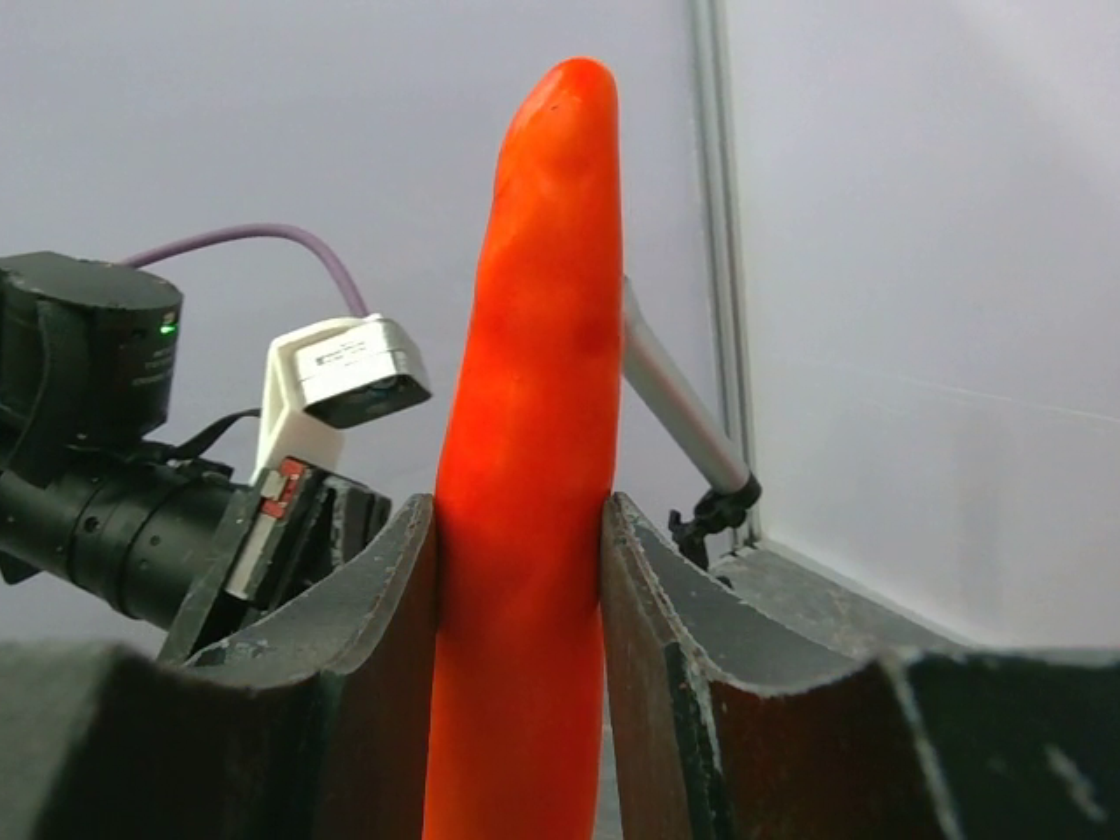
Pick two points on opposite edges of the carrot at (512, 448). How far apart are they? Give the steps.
Actual span ≈ 3.0 cm
Opposite edges: (446, 445), (615, 455)
Span in pixels = sqrt((615 - 446)^2 + (455 - 445)^2) = 169 px
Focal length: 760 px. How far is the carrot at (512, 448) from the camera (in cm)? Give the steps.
Distance from the camera = focal length * actual span / span in pixels = 760 * 3.0 / 169 = 13.5 cm
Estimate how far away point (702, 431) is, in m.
0.54
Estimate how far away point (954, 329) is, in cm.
65.9
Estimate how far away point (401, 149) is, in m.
0.70
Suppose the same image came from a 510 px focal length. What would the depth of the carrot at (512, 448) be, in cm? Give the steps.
Distance from the camera = focal length * actual span / span in pixels = 510 * 3.0 / 169 = 9.1 cm
